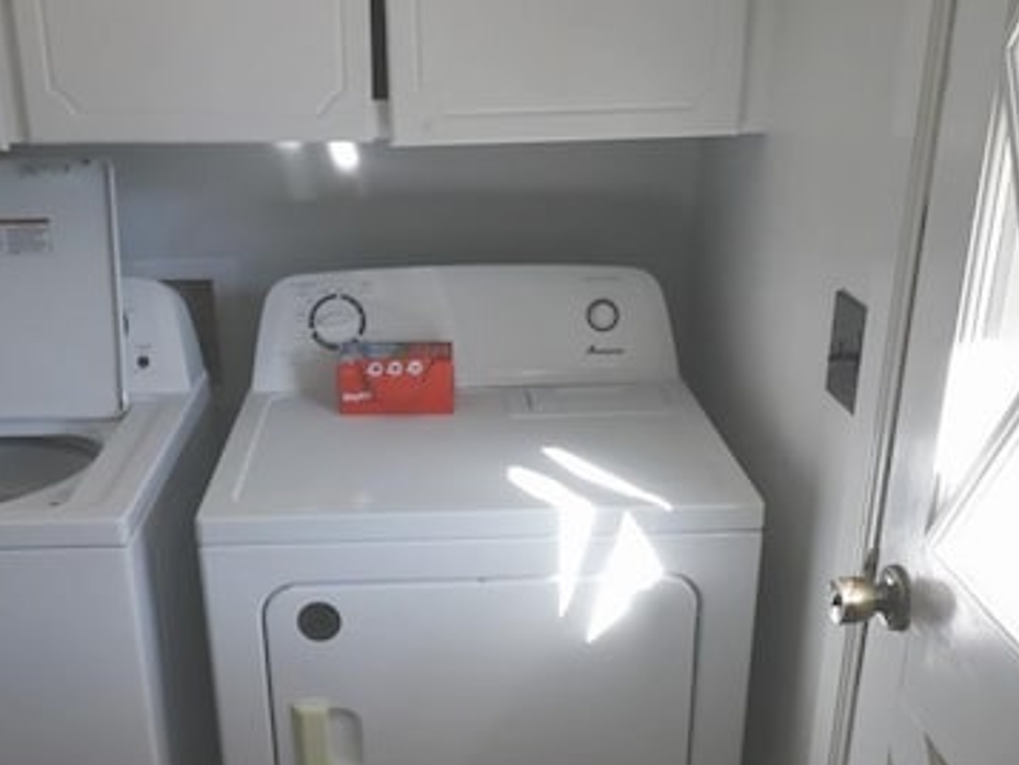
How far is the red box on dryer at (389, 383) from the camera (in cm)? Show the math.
Opposite edges: (335, 378), (455, 378)
Physical size ≈ 18.5 cm
Apparent size = 455 - 335 = 120 px
Focal length ≈ 1170 px
Depth = focal length × physical size / apparent size = 1170 × 18.5 / 120 = 180.4 cm
